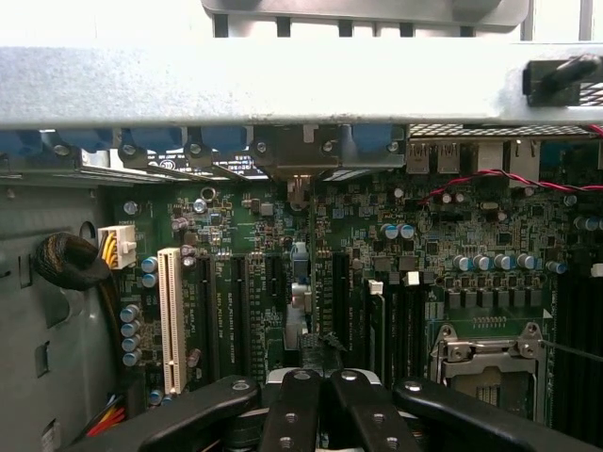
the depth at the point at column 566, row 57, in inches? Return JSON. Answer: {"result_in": 3.0}
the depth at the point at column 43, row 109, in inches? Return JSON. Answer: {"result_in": 2.8}
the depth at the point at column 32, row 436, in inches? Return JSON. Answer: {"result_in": 6.3}
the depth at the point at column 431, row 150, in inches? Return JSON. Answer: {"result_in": 8.3}
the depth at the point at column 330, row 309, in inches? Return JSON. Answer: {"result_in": 9.0}
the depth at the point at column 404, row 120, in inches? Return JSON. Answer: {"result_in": 3.0}
